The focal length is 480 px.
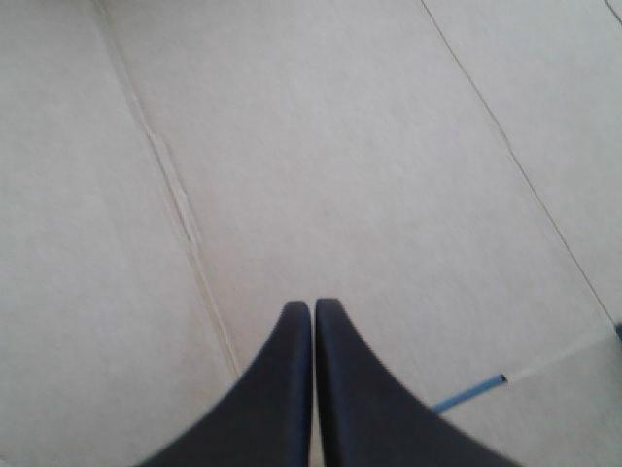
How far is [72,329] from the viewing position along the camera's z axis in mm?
249

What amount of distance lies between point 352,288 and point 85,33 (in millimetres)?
217

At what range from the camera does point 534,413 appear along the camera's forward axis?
0.793 feet

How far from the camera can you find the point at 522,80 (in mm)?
291

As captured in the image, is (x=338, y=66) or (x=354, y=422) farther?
(x=338, y=66)

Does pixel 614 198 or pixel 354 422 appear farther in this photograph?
pixel 614 198

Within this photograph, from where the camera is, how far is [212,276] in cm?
25.7

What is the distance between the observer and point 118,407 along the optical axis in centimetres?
24.0

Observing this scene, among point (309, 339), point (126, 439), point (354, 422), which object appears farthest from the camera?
point (126, 439)

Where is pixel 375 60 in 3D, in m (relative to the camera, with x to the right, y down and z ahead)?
(0.041, -0.090, 0.292)

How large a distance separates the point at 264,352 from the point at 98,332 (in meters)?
0.190

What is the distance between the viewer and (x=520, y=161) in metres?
0.277

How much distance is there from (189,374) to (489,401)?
0.151 meters

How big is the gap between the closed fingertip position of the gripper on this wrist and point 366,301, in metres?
0.139

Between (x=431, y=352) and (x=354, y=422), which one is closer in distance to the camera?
(x=354, y=422)

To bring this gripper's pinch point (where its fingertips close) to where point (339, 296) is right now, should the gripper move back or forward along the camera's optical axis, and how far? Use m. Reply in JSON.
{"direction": "forward", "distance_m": 0.135}

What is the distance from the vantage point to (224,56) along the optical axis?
0.288m

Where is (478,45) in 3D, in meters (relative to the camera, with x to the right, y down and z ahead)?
(0.104, -0.100, 0.295)

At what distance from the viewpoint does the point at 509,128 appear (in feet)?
0.926

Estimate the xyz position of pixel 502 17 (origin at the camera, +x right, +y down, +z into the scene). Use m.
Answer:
(0.121, -0.120, 0.301)

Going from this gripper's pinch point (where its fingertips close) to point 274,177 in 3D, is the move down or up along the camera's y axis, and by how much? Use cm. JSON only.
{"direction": "up", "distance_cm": 5.0}

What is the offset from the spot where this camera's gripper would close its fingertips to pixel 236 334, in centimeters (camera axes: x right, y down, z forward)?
(-3.8, 3.3, 13.0)

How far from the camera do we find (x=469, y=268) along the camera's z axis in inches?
10.25

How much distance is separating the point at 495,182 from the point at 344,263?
3.85 inches

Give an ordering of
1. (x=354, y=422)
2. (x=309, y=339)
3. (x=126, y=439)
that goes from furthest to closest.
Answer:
(x=126, y=439) > (x=309, y=339) > (x=354, y=422)

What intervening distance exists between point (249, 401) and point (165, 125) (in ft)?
0.755

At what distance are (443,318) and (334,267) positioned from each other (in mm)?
63
